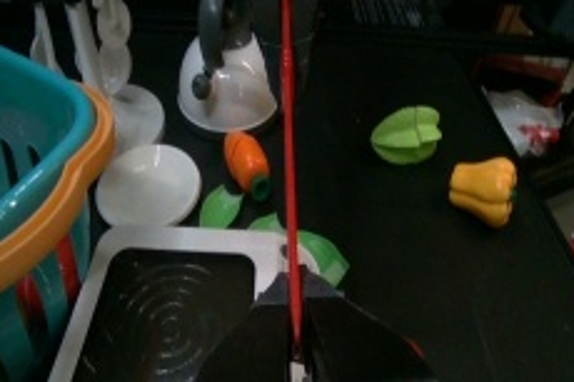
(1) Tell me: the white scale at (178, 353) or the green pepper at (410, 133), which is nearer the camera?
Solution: Going with the white scale.
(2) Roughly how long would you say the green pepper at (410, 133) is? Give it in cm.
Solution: Approximately 7.4 centimeters.
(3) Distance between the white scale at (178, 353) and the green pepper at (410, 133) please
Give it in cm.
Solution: Around 30.2 centimeters, point to point.
